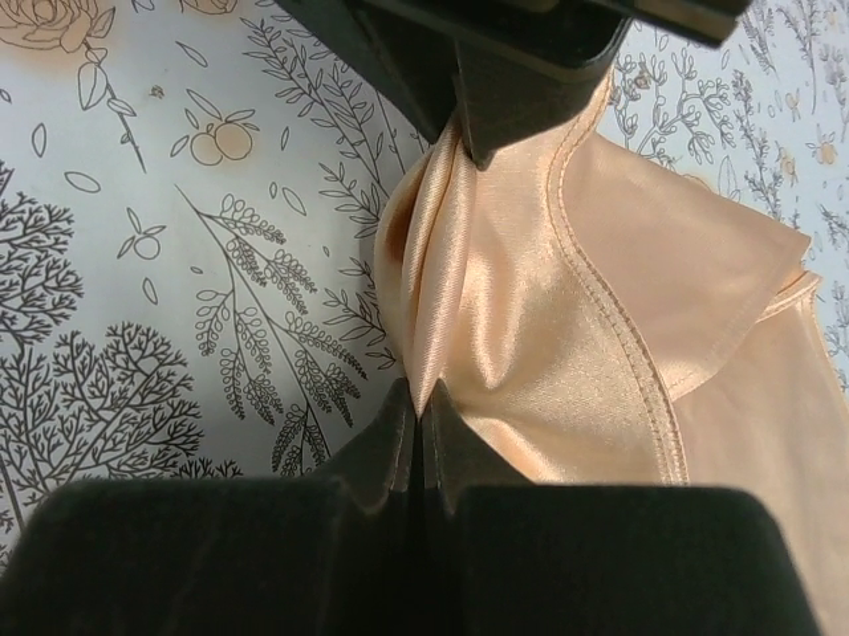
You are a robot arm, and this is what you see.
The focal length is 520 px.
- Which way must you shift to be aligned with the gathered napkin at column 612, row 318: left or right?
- My answer: right.
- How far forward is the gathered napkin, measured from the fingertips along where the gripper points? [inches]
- Around 0.5 inches forward.
